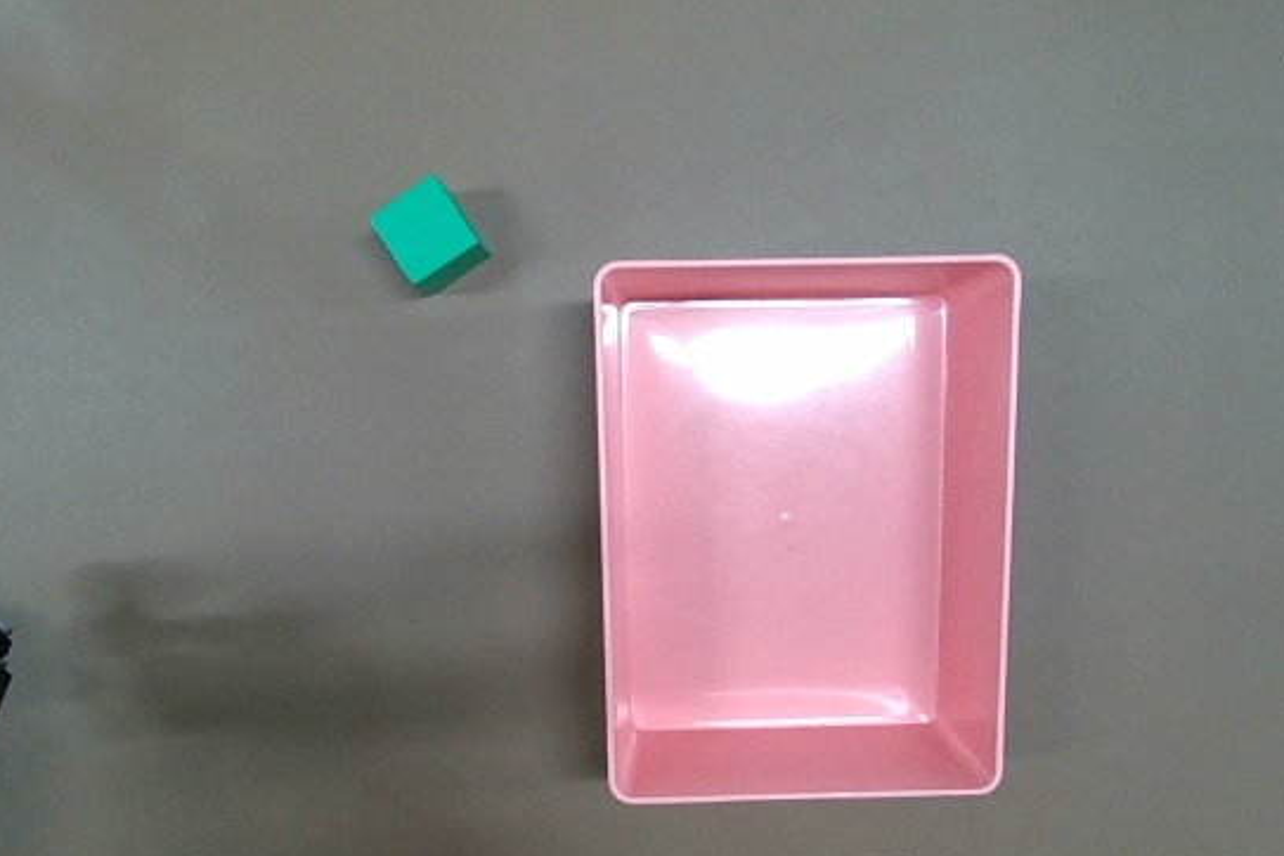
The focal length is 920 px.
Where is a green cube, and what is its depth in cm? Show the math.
Position in the image: (426, 230)
Edge pixels: (400, 194), (458, 278)
Size in pixels = sqrt((458 - 400)**2 + (278 - 194)**2) = 102 px
Physical size ~ 5.9 cm
Distance from the camera = focal length * physical size / size in pixels = 920 * 5.9 / 102 = 53.2 cm
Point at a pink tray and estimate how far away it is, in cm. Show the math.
Position in the image: (805, 414)
Edge pixels: (805, 262), (816, 796)
Size in pixels = sqrt((816 - 805)**2 + (796 - 262)**2) = 534 px
Physical size ~ 32.7 cm
Distance from the camera = focal length * physical size / size in pixels = 920 * 32.7 / 534 = 56.3 cm
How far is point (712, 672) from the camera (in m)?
0.65
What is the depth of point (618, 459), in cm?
60.3
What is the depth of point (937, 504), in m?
0.63
